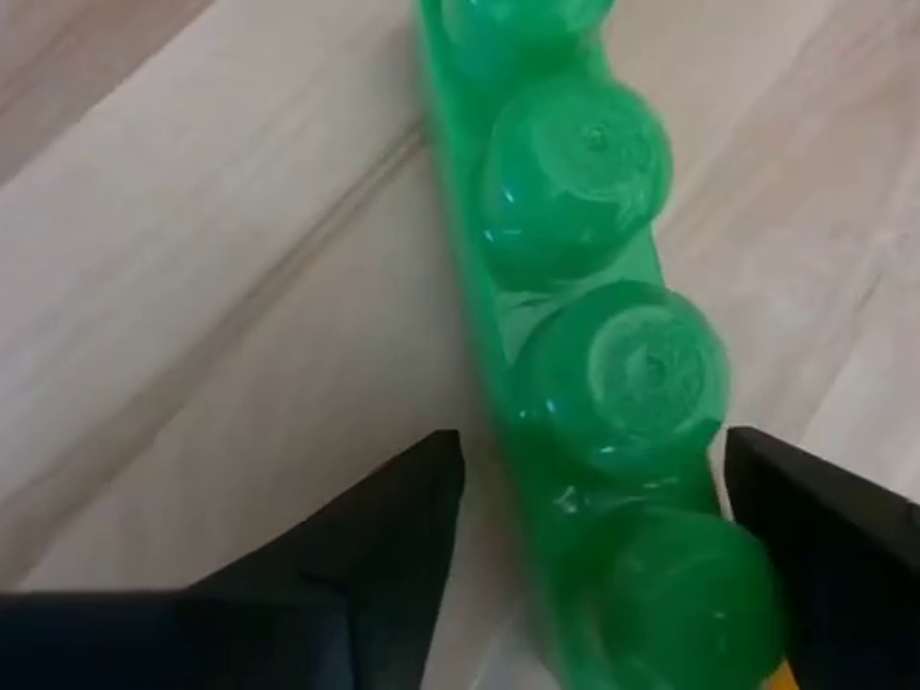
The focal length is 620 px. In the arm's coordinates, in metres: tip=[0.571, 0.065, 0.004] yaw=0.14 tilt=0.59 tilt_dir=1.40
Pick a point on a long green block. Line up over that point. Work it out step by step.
Long green block: at (577, 328)
Where the gripper would land: (585, 455)
Offset right in the image ≈ -0.010 m
Offset up in the image ≈ 0.015 m
Image right, in the arm's axes = (cos(yaw), sin(yaw)) = (cos(0.14), sin(0.14)) = (0.990, 0.140)
Image up, in the arm's axes = (-sin(yaw), cos(yaw)) = (-0.140, 0.990)
Move = offset right × image right + offset up × image up = -0.010 × (0.990, 0.140) + 0.015 × (-0.140, 0.990) = (-0.012, 0.013) m
New position = tip + move = (0.571, 0.065) + (-0.012, 0.013) = (0.559, 0.078) m
Distance to move = √((-0.012)² + 0.013²) = 0.018 m
Already lined up (within 0.02 m)? 0.018 < 0.02, so yes
